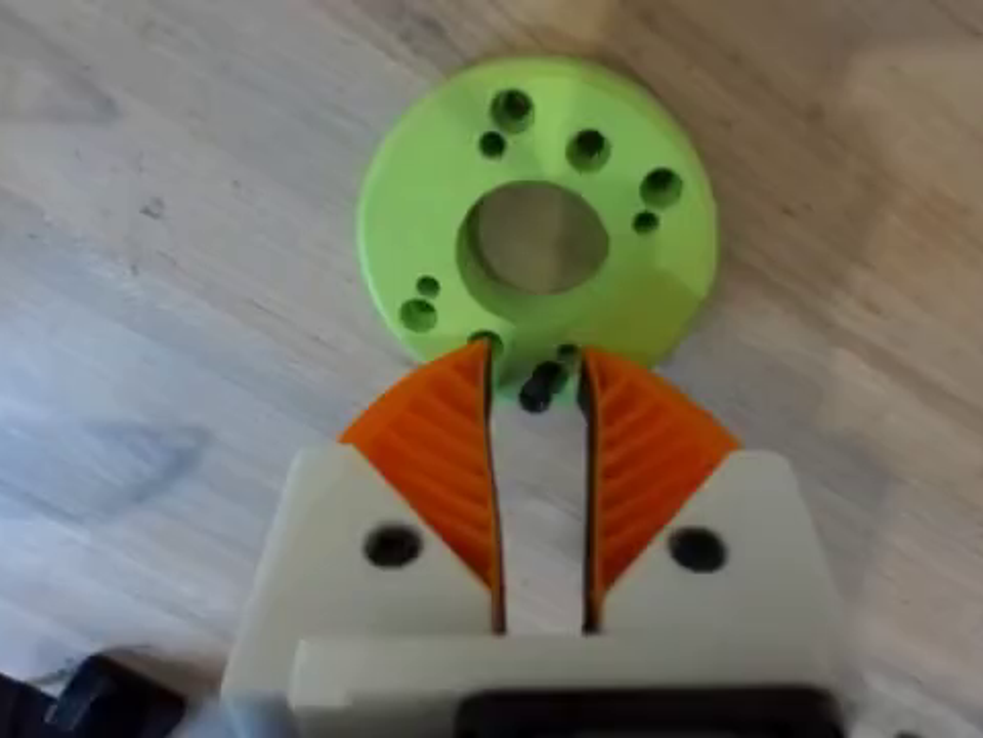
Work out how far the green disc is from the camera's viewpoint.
16.8 cm
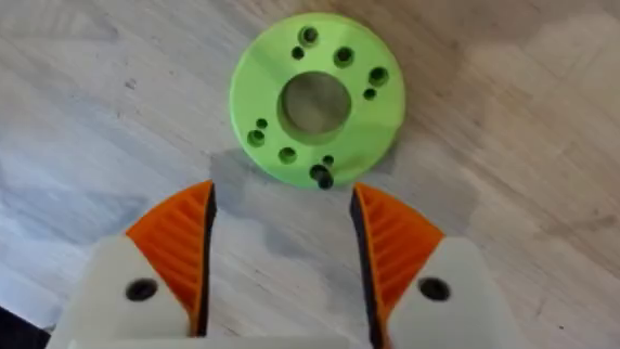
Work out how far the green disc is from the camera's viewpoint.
18.7 cm
